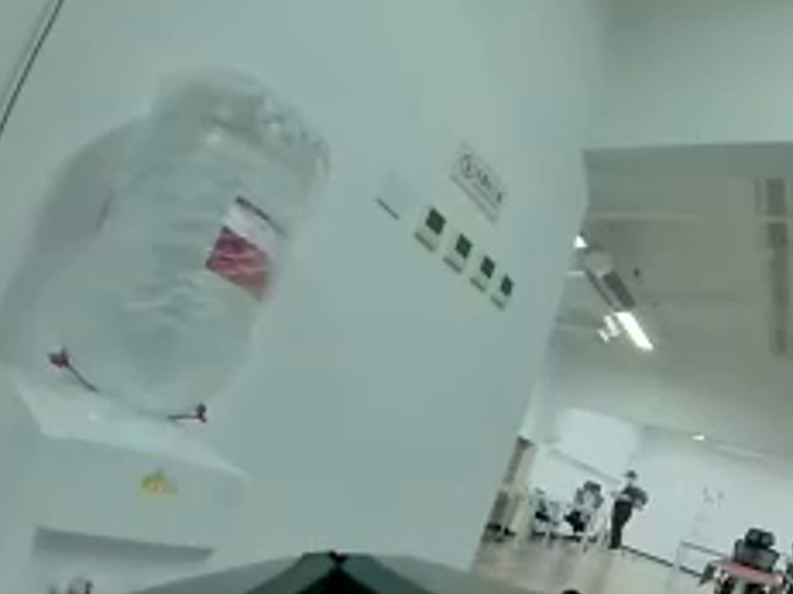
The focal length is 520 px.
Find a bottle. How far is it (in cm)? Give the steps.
Location: (224, 166)
Opposite edges: (119, 398), (263, 86)
Span in the image = sqrt((263 - 119)^2 + (398 - 86)^2) = 344 px
True span: about 42.1 cm
Distance from the camera = focal length * true span / span in the image = 520 * 42.1 / 344 = 63.6 cm
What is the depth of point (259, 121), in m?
0.615
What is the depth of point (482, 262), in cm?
140.5
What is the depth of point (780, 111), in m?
1.307
